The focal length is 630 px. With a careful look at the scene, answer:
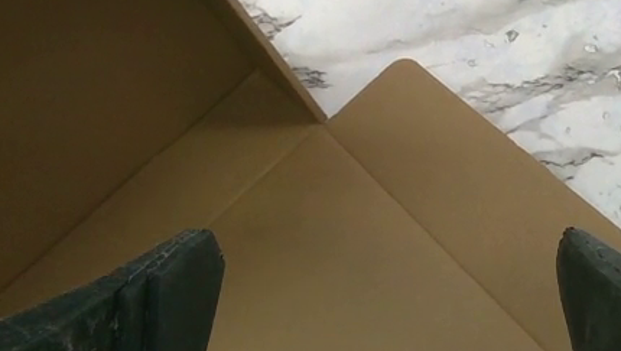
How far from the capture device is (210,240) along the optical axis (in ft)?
0.50

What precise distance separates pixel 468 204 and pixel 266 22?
0.18 metres

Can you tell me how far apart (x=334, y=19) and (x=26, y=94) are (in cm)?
16.6

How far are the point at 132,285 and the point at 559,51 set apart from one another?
25.6 centimetres

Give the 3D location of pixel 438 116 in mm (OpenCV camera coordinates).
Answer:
(65, -30, 313)

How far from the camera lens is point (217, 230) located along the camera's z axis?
0.34 m

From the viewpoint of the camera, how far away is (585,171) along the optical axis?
26.8 centimetres

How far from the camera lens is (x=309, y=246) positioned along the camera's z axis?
31.1 centimetres

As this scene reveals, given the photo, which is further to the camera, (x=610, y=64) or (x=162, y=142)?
(x=162, y=142)

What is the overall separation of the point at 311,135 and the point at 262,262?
0.237ft

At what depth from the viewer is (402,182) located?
305 mm

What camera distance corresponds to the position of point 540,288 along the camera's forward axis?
25.6 cm

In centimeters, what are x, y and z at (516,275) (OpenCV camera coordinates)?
(8.9, 4.3, 26.3)

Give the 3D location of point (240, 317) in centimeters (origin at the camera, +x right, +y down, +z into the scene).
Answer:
(-3.2, 6.8, 31.0)

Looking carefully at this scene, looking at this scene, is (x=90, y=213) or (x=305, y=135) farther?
(x=90, y=213)

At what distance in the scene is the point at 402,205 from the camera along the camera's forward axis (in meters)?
0.30

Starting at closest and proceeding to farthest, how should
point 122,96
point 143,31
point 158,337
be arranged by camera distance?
point 158,337 < point 143,31 < point 122,96

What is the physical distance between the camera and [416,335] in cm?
27.0

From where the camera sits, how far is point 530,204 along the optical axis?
0.27 m

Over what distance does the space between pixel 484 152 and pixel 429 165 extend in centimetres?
2.8

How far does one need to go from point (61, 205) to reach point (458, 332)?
0.727ft

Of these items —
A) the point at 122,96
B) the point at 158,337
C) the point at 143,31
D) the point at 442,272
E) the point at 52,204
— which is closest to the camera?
the point at 158,337
